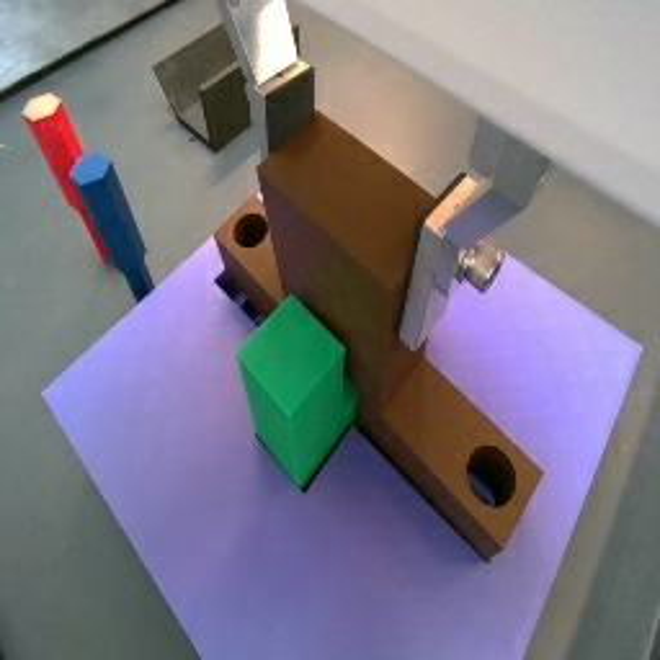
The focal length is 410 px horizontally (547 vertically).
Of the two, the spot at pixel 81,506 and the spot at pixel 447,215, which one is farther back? That's the spot at pixel 81,506.
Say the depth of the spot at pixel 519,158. 8.8 cm, roughly.
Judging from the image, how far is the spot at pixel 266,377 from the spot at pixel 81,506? About 16.7 cm.
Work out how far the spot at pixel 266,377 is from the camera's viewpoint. 14.8 cm or so.
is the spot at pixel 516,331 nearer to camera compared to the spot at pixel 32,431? Yes
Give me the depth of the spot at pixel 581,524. 22.8 cm or so.
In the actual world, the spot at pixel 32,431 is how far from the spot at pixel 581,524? approx 34.1 cm
